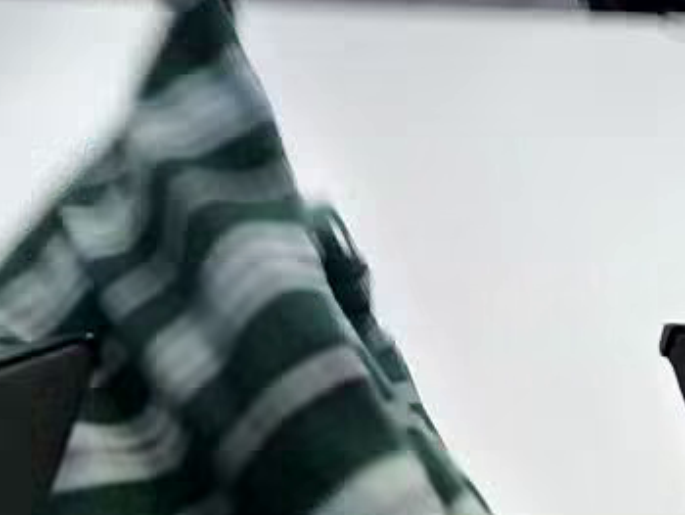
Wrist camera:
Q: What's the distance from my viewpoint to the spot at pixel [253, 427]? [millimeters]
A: about 128 mm
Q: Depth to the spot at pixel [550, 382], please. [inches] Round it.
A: about 7 in
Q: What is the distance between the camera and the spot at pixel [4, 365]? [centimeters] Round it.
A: about 8 cm
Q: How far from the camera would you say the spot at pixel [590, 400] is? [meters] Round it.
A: about 0.18 m
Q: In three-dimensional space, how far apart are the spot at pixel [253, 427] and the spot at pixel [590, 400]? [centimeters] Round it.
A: about 11 cm
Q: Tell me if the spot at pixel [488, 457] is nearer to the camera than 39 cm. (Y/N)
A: Y
